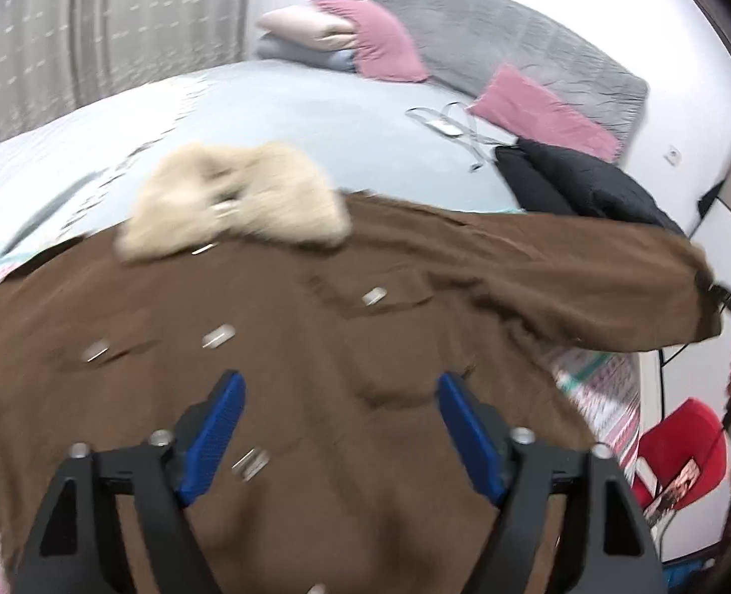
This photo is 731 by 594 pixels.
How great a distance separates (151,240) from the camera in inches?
10.36

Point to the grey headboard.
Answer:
(502, 34)

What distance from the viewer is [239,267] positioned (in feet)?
0.942

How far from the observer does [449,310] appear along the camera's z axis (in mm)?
310

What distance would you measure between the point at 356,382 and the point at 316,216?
0.189 meters

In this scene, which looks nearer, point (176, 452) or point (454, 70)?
point (176, 452)

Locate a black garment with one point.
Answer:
[582, 185]

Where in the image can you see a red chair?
(677,455)

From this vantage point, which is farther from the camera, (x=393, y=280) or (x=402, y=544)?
(x=393, y=280)

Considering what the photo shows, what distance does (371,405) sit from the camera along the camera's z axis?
0.230 m

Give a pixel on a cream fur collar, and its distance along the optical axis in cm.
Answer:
[232,205], 32.7 cm

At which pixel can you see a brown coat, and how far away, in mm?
(277, 321), 259 mm

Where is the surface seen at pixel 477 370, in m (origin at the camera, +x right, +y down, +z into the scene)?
(0.105, 0.067, 0.270)

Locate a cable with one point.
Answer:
(452, 126)

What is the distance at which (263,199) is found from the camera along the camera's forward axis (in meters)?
0.329

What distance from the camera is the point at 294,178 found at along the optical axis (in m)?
0.349

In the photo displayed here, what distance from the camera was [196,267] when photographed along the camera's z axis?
0.276 meters

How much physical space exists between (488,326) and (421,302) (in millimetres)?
75

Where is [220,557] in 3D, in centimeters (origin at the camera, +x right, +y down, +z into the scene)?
(-8.9, 16.7, 12.8)

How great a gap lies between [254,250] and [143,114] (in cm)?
64.4

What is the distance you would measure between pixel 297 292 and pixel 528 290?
25.2 cm

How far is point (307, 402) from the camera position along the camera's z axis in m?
0.218

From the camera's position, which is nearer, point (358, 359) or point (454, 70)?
point (358, 359)
